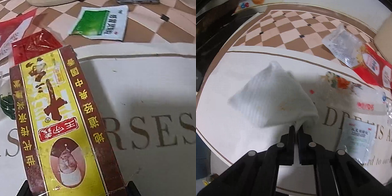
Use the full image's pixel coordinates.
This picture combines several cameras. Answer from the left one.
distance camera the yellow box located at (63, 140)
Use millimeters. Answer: 102 millimeters
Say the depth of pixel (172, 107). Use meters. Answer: 0.152 meters
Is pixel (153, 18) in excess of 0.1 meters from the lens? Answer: yep
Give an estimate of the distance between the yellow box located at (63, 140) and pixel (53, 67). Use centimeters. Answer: 6.0 centimeters
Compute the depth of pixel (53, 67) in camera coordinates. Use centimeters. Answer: 13.2 centimeters
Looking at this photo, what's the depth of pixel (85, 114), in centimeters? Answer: 11.2 centimeters
